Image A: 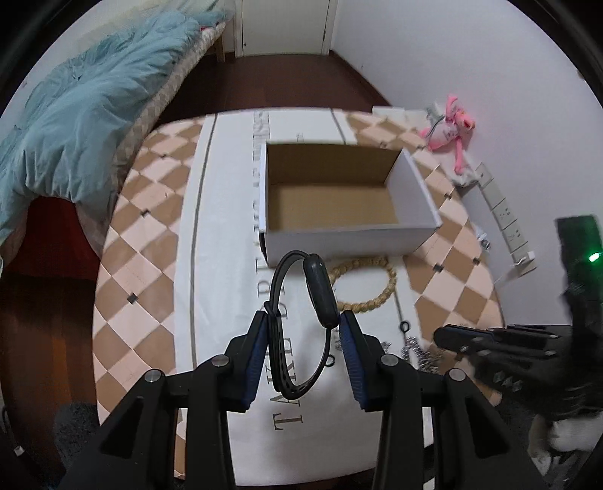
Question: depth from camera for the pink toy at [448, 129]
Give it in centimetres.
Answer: 66 cm

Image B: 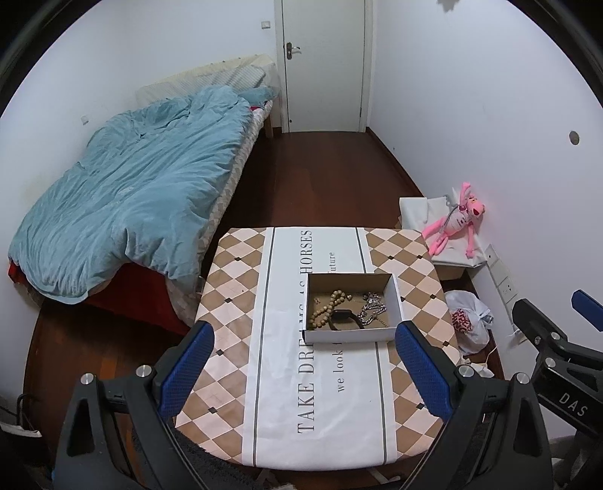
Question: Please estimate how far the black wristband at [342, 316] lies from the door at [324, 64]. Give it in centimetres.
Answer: 238 cm

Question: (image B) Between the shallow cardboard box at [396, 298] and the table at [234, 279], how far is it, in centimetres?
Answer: 36 cm

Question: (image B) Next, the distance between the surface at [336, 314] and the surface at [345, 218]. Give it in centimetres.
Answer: 100 cm

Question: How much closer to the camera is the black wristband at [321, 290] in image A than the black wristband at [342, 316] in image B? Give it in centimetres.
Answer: 33 cm

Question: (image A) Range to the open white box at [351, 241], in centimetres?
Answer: 22 cm

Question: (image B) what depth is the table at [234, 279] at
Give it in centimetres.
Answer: 53 cm

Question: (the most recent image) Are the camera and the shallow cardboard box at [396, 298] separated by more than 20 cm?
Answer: yep

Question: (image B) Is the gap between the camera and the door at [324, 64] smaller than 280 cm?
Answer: yep

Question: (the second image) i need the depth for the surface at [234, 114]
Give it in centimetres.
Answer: 110 cm

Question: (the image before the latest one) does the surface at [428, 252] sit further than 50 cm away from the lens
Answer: nope

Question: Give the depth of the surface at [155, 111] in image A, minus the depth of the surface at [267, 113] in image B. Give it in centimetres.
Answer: -116 cm

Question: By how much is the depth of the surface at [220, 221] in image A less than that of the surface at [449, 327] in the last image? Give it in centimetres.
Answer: 15 cm

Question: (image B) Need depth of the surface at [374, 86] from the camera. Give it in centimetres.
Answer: 181 cm

